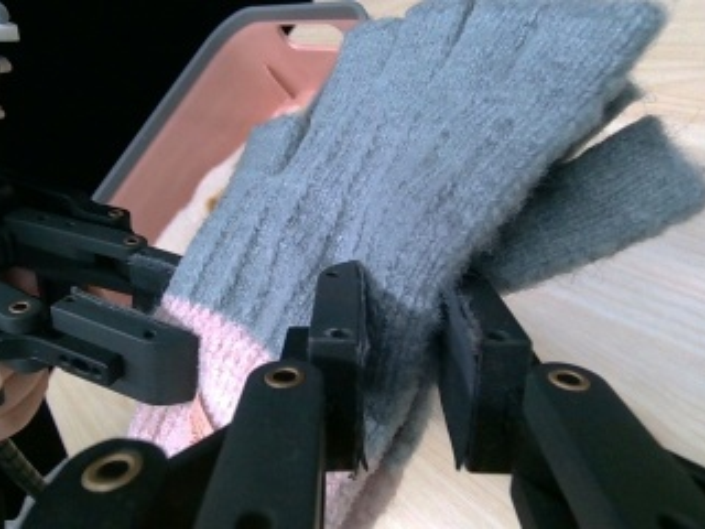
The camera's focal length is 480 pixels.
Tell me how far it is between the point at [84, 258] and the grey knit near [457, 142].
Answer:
Roughly 14 cm
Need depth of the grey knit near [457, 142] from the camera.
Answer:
Roughly 10 cm
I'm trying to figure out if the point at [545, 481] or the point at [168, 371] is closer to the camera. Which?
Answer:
The point at [545, 481]
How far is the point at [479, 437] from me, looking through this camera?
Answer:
Roughly 7 cm
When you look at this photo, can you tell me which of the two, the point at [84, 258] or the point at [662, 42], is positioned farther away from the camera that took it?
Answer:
The point at [662, 42]
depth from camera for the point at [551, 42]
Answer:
Roughly 9 cm
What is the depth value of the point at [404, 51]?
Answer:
Roughly 13 cm
